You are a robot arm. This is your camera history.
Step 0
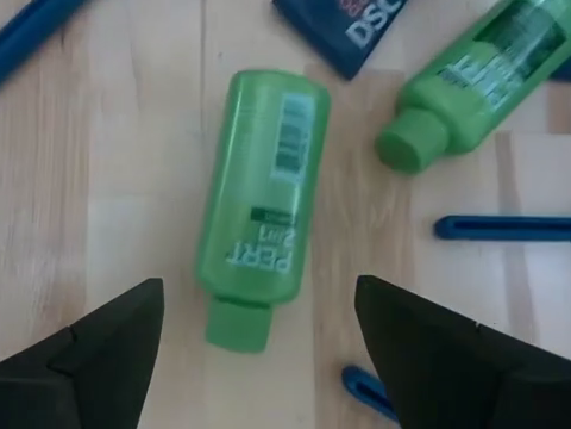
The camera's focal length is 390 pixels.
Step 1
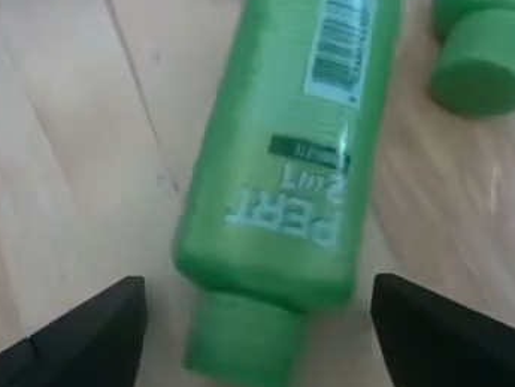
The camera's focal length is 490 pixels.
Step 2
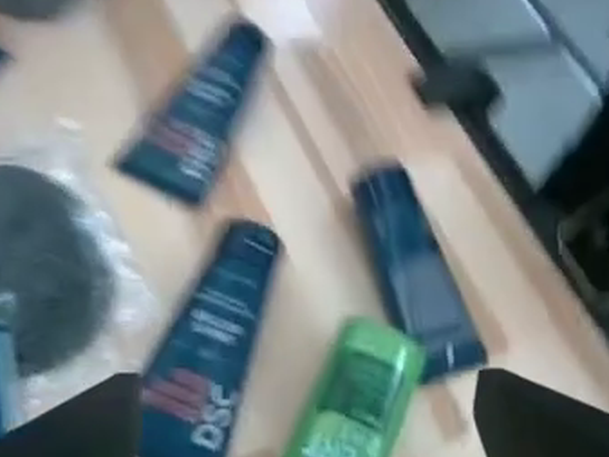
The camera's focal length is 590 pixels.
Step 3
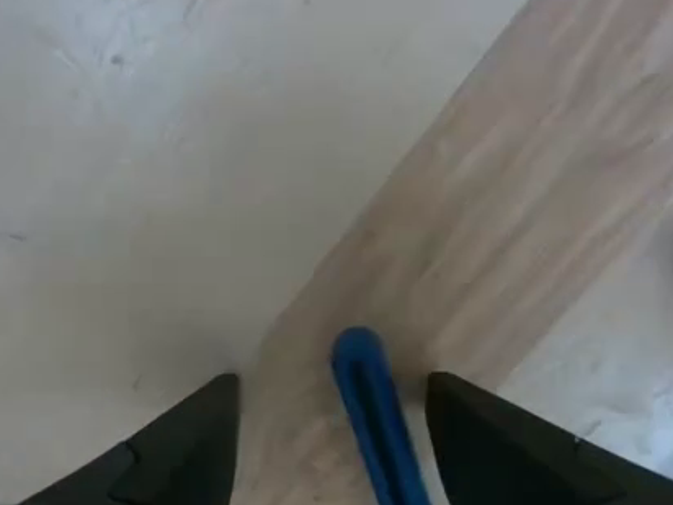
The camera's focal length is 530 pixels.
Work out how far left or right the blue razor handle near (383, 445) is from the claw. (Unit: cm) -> 0.9 cm right
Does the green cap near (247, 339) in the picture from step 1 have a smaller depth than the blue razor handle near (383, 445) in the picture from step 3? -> Yes
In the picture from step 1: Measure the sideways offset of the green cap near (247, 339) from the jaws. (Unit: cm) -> 0.5 cm left
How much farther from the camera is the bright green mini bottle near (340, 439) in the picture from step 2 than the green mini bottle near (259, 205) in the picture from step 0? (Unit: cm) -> 8.8 cm
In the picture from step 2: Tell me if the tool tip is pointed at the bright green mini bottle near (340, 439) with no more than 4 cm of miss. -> No
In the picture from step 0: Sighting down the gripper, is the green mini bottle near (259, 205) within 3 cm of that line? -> Yes
